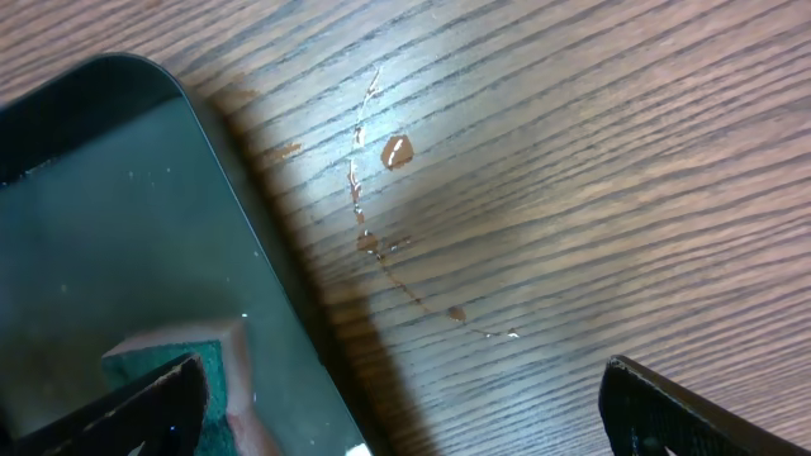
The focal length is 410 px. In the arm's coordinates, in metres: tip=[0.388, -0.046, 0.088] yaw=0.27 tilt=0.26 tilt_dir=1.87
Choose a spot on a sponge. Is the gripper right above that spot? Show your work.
Sponge: at (235, 436)
Where the gripper would land: (404, 267)
Offset right in the image ≈ -0.079 m
Offset up in the image ≈ -0.080 m
Image right, in the arm's axes = (cos(yaw), sin(yaw)) = (cos(0.27), sin(0.27)) = (0.964, 0.267)
Image up, in the arm's axes = (-sin(yaw), cos(yaw)) = (-0.267, 0.964)
Move = offset right * image right + offset up * image up = -0.079 * (0.964, 0.267) + (-0.080) * (-0.267, 0.964) = (-0.055, -0.098) m
Target = tip + move = (0.388, -0.046) + (-0.055, -0.098) = (0.333, -0.144) m
Length of the move = sqrt((-0.055)^2 + (-0.098)^2) = 0.112 m
Lined up (within 0.02 m)? 0.112 >= 0.02, so no
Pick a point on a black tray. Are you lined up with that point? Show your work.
Black tray: at (142, 245)
Where the gripper would land: (404, 267)
Offset right in the image ≈ -0.121 m
Offset up in the image ≈ 0.011 m
Image right, in the arm's axes = (cos(yaw), sin(yaw)) = (cos(0.27), sin(0.27)) = (0.964, 0.267)
Image up, in the arm's axes = (-sin(yaw), cos(yaw)) = (-0.267, 0.964)
Move = offset right * image right + offset up * image up = -0.121 * (0.964, 0.267) + 0.011 * (-0.267, 0.964) = (-0.120, -0.022) m
Target = tip + move = (0.388, -0.046) + (-0.120, -0.022) = (0.268, -0.068) m
Length of the move = sqrt((-0.120)^2 + (-0.022)^2) = 0.122 m
Lined up (within 0.02 m)? 0.122 >= 0.02, so no
